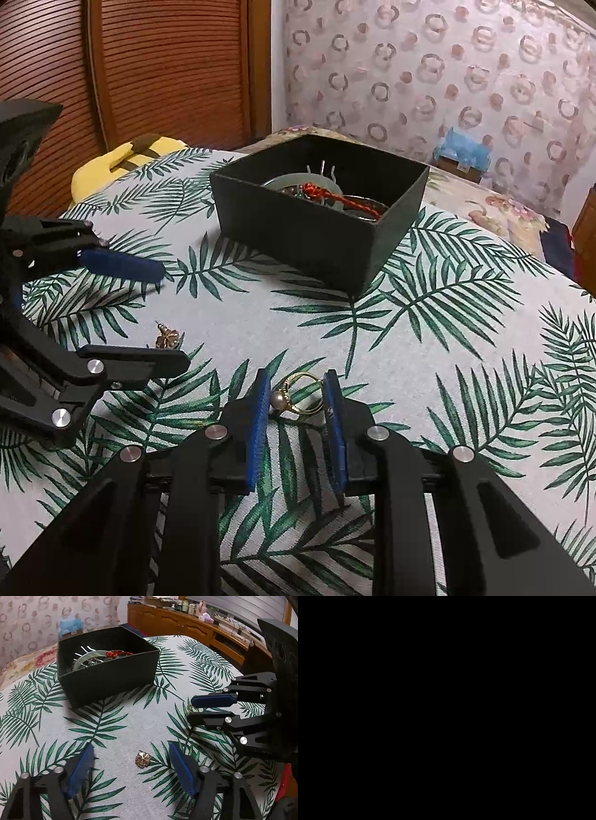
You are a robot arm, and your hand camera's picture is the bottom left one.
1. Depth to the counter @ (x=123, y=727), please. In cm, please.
14.6 cm
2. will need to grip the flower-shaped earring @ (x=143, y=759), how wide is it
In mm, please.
16 mm
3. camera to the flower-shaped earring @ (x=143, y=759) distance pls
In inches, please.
4.7 in
